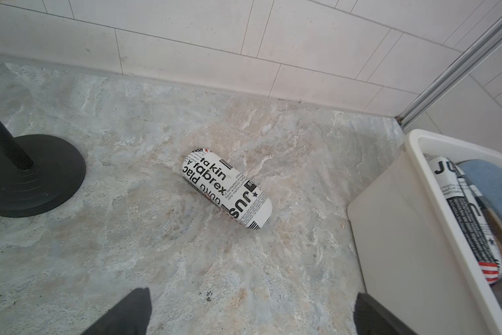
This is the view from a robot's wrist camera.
tcp to the black round-based stand at <26, 175> along the approach axis, how far

18.3 centimeters forward.

Q: lateral offset of the black round-based stand at <26, 175> from the end effector's fingertips.

For the black round-based stand at <26, 175>: 28.8 centimeters left.

